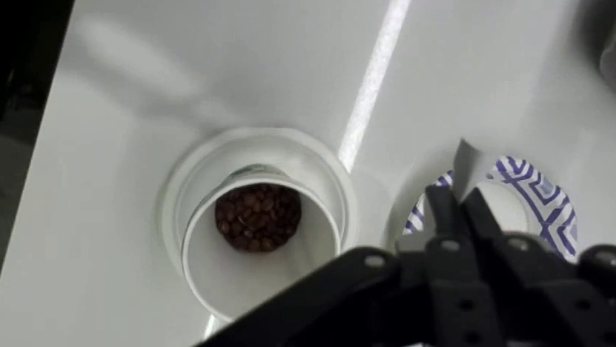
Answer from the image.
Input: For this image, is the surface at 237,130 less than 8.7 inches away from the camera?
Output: no
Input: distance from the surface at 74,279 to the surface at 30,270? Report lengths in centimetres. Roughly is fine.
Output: 3
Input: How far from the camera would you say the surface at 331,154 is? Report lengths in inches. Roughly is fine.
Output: 17
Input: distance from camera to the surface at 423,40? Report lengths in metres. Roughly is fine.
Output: 0.42
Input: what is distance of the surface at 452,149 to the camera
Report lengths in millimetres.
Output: 443
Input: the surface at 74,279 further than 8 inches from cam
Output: yes
